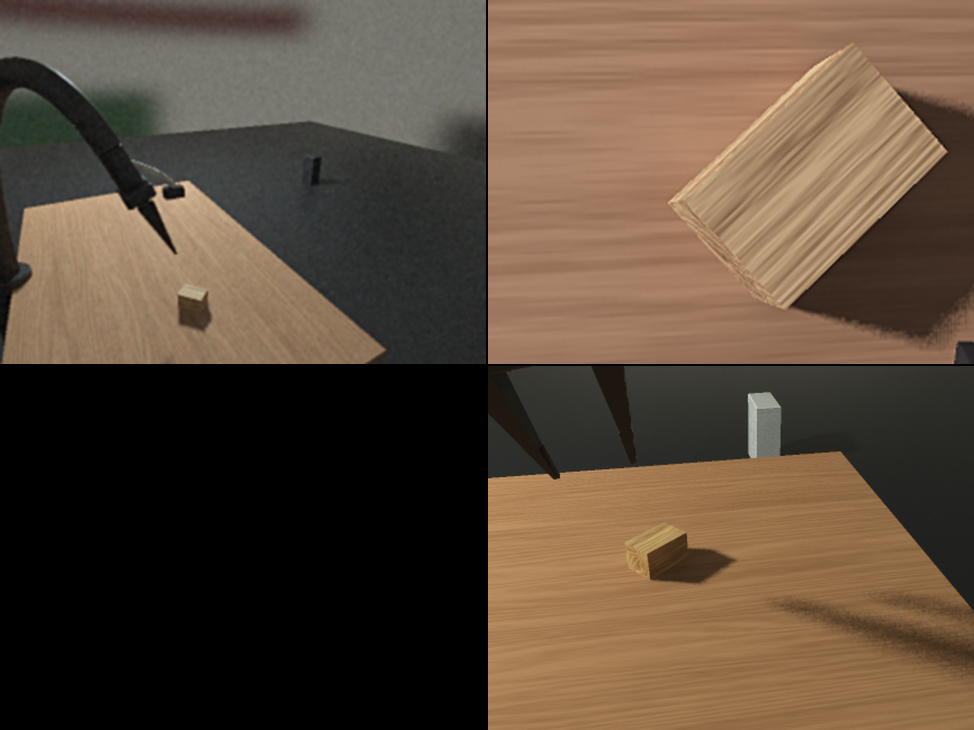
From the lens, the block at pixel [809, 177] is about 7.9 inches away.
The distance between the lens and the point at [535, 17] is 8.7 inches.
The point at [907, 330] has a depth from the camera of 9.3 inches.
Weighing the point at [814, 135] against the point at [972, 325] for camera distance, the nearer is the point at [814, 135].
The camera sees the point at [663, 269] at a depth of 8.8 inches.
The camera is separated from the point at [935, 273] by 9.4 inches.
